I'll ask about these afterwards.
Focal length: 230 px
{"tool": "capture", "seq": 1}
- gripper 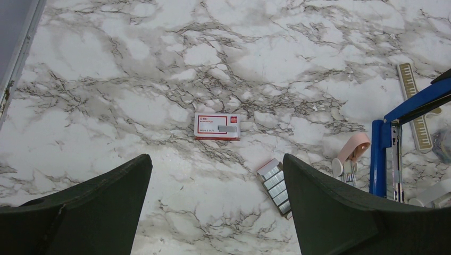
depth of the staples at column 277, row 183 13.4 inches
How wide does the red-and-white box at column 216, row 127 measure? 1.5 inches
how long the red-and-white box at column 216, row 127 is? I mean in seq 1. 2.6 inches
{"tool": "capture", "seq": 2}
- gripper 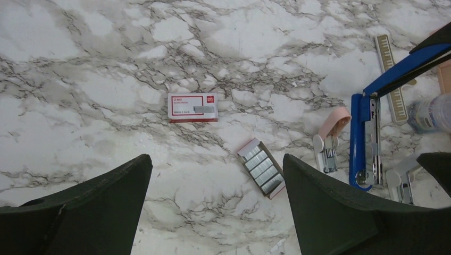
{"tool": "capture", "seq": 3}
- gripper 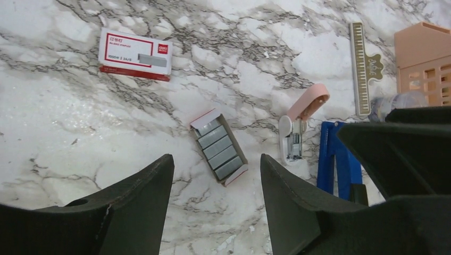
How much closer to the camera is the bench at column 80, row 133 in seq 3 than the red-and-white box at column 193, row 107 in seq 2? 3.8 inches
